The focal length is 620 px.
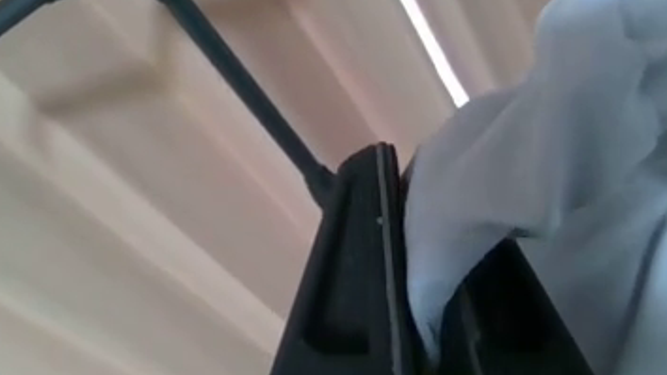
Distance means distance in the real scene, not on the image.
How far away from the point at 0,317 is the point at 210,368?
1.085 feet

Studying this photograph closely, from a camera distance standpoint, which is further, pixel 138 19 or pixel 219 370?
pixel 219 370

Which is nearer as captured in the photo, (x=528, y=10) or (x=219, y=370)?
(x=528, y=10)

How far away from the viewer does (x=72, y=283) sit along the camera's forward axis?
85.4cm

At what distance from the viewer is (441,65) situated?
0.699m

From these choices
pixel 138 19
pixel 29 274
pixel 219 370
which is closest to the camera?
pixel 138 19

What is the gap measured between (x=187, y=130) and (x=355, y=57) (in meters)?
0.215

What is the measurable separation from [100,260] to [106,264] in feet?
0.033

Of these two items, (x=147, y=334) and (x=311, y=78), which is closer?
(x=311, y=78)

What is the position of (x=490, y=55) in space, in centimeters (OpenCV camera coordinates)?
(18.3, -15.2, 70.9)

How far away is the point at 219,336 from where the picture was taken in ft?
3.278

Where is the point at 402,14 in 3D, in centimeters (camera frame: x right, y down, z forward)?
(7.3, -18.1, 64.4)

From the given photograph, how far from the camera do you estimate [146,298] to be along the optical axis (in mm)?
911

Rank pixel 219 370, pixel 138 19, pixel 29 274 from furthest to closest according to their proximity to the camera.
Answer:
pixel 219 370 > pixel 29 274 > pixel 138 19

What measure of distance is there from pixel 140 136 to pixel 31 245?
0.758 ft

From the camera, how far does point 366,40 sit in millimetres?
678

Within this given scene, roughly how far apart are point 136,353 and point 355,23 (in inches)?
24.57

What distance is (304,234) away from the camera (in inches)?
35.60

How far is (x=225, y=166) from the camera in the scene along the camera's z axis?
2.578 ft

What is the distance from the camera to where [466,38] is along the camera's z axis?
0.679m

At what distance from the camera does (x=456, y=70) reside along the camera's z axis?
2.320 ft

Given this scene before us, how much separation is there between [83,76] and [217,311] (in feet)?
1.456

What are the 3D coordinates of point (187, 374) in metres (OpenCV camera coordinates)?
(-0.241, 0.310, 1.032)
